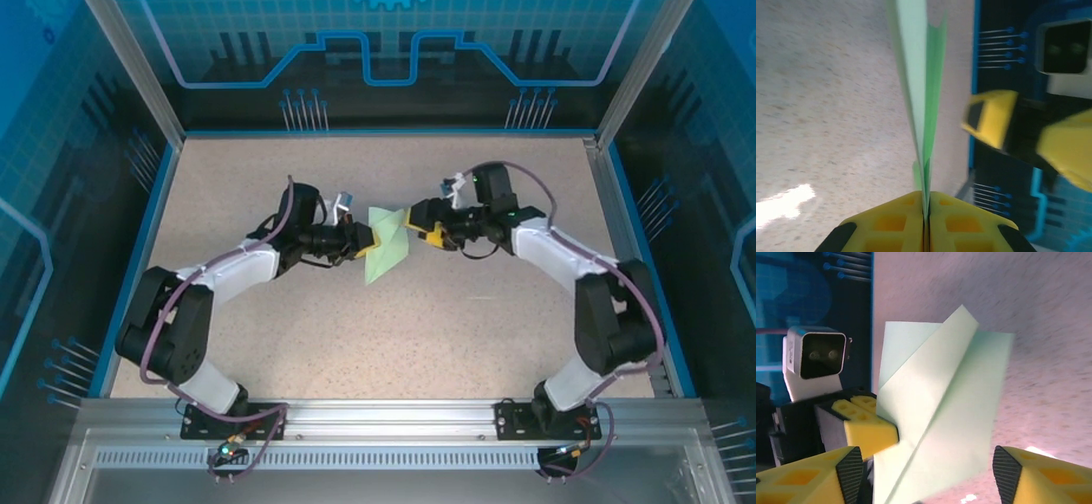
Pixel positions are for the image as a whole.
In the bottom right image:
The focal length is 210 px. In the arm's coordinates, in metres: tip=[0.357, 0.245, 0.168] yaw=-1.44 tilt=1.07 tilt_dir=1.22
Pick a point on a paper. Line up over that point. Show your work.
Paper: at (950, 410)
Where the gripper would land: (1083, 415)
Gap right in the picture ~ -0.030 m
Gap up in the picture ~ 0.013 m
Picture right, in the arm's axes = (cos(yaw), sin(yaw)) = (cos(-1.44), sin(-1.44)) = (0.130, -0.991)
Picture up, in the arm's axes = (-sin(yaw), cos(yaw)) = (0.991, 0.130)
Move = gap right * picture right + gap up * picture up = -0.030 * (0.130, -0.991) + 0.013 * (0.991, 0.130) = (0.009, 0.031) m
Target = tip + move = (0.357, 0.245) + (0.009, 0.031) = (0.366, 0.276) m
Length of the move = sqrt(0.009**2 + 0.031**2) = 0.032 m
Already lined up (within 0.02 m)? 0.032 >= 0.02, so no
